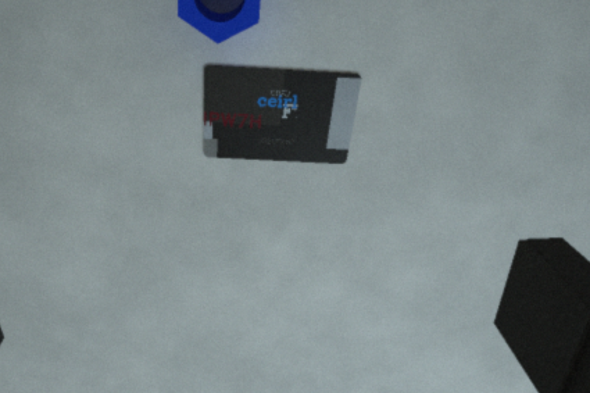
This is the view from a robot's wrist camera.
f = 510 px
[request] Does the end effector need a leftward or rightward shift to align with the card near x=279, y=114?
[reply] Right
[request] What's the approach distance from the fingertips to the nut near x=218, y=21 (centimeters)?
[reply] 17.7 centimeters
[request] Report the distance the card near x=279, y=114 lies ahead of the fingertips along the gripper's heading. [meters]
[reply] 0.198 meters
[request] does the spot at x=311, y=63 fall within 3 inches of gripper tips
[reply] No
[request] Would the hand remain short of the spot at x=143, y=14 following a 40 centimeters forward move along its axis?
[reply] No
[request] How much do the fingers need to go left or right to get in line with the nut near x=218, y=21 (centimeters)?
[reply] Left: 1.2 centimeters
